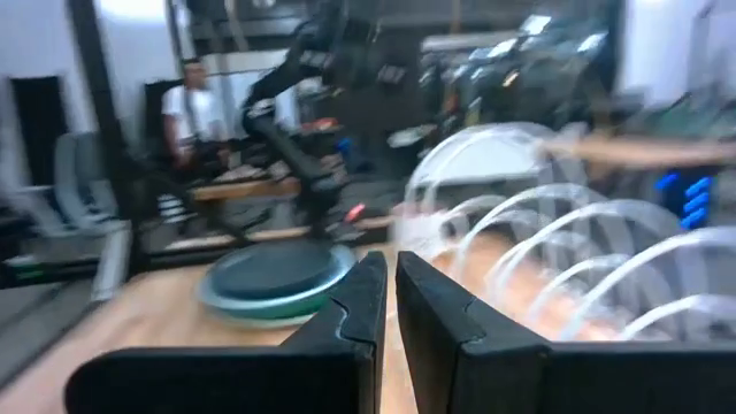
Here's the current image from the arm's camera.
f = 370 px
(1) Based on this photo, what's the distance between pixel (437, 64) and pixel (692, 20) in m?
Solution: 2.38
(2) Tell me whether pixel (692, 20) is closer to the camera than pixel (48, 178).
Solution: no
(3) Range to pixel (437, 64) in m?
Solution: 4.46
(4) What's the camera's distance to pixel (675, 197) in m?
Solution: 2.81
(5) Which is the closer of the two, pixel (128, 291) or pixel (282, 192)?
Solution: pixel (128, 291)
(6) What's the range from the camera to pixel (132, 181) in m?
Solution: 0.70
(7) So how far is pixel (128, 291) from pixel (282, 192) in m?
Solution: 1.41
